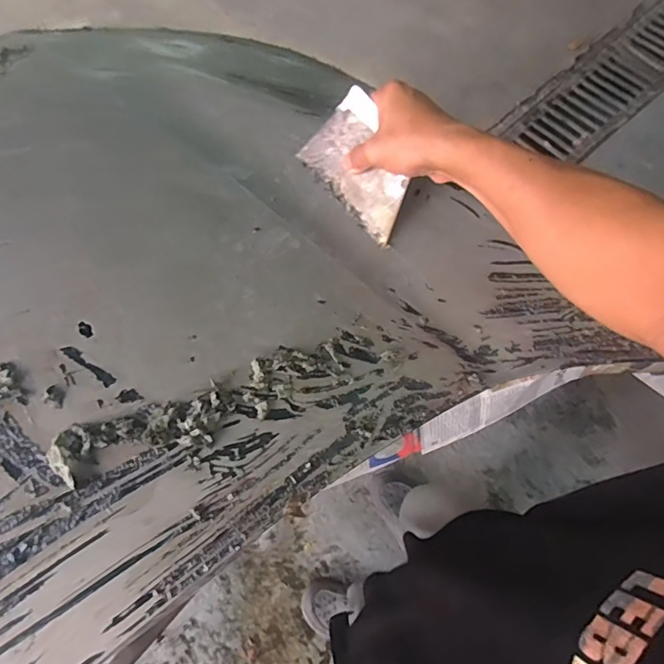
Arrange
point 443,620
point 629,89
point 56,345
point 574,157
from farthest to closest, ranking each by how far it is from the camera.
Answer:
point 629,89 > point 574,157 > point 56,345 > point 443,620

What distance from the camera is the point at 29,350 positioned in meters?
0.442

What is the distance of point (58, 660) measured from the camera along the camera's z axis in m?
0.366

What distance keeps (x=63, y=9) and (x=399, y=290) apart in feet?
6.825

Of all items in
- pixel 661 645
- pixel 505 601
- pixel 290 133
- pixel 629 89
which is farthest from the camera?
pixel 629 89

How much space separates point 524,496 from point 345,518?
1.640ft

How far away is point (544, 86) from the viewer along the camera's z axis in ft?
6.223

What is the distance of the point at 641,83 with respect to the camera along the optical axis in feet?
6.566

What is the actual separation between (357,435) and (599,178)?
281 mm

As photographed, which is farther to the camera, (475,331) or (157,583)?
(475,331)

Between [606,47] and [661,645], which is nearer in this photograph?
[661,645]

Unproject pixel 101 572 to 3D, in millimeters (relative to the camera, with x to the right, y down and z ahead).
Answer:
(-187, 195, 390)

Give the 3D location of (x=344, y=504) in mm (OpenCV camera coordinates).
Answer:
(33, 472, 1320)

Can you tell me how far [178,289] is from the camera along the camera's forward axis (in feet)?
1.555

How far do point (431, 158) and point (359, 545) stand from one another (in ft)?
3.678

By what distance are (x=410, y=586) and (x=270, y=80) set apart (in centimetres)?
58.2

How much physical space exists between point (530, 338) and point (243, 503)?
310 millimetres

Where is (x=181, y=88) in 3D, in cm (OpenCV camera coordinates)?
(-18.1, -29.2, 57.8)

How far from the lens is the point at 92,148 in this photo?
1.744 feet

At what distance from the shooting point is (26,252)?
48.0 cm

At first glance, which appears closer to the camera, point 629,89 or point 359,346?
point 359,346

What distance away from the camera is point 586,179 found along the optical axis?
35.7cm

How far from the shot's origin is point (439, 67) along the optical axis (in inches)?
75.13
